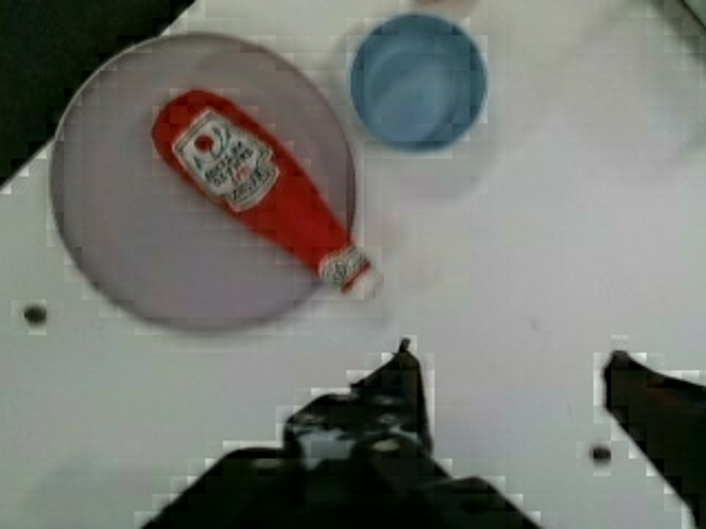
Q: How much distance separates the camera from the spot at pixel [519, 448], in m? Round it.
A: 0.56 m
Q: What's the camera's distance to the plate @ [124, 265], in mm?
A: 562 mm
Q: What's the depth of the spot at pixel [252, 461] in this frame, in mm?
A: 105 mm
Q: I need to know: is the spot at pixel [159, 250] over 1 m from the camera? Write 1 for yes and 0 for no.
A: 0
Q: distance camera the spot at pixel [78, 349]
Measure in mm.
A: 570 mm
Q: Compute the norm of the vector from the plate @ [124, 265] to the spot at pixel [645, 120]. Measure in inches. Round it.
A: 17 in
